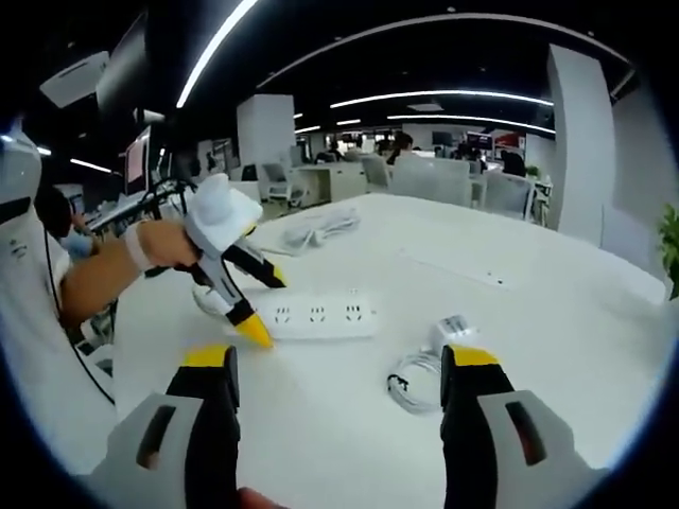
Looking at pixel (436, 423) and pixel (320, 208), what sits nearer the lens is pixel (436, 423).
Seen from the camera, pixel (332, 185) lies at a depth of 297.3 cm.
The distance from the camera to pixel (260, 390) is 19.4 cm.
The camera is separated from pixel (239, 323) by 22.8 cm.
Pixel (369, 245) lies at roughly 52.7 cm from the camera.
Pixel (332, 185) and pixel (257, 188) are 112.7 cm apart.
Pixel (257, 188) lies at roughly 219.2 cm from the camera.
